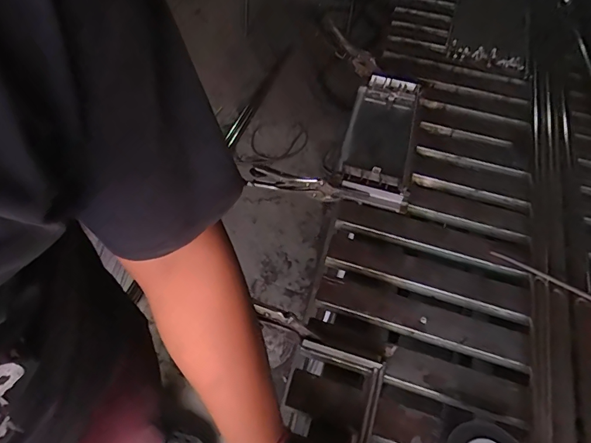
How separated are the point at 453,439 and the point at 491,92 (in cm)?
69.4

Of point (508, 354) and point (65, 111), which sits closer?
point (65, 111)

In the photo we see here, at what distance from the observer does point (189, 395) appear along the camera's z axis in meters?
1.306

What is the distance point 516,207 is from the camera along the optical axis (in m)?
0.743

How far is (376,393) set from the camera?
1.829 feet

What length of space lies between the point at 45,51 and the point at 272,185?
0.534 metres

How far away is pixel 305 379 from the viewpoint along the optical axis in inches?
21.66

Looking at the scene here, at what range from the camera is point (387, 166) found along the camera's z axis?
75.6cm

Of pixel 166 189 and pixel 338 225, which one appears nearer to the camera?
pixel 166 189

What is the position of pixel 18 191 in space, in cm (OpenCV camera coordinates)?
(-13.1, -1.4, 19.0)

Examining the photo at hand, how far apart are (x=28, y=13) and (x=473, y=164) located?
75.7 cm

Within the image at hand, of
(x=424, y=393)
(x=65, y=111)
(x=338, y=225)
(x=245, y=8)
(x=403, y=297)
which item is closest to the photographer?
(x=65, y=111)

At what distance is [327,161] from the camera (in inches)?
75.11

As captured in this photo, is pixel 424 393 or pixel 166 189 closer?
pixel 166 189

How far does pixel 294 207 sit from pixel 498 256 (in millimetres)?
1070

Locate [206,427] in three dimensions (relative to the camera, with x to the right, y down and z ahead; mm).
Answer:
(-269, 621, 1261)

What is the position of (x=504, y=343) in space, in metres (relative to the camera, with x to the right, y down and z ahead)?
(0.281, 0.166, 0.602)

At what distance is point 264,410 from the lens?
1.378 ft

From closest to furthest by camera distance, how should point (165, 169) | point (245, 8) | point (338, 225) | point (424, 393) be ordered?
point (165, 169) < point (424, 393) < point (338, 225) < point (245, 8)

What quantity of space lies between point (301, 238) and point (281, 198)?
19.4cm

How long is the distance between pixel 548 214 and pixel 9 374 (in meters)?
0.773

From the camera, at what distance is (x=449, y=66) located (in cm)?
99.0

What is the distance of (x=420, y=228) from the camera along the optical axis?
711 mm
